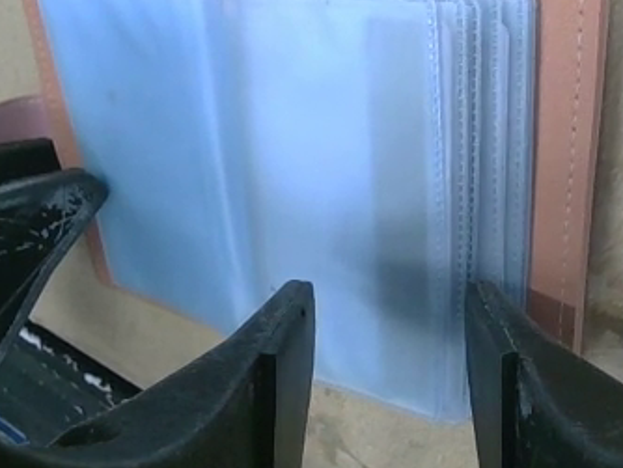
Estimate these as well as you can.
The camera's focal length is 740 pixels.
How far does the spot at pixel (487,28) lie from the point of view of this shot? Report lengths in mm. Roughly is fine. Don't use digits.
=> One hundred twenty-seven millimetres.
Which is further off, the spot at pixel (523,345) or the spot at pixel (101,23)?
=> The spot at pixel (101,23).
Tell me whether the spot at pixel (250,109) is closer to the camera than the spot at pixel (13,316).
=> Yes.
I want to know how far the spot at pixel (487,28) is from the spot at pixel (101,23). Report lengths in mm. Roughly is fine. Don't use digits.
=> One hundred three millimetres.
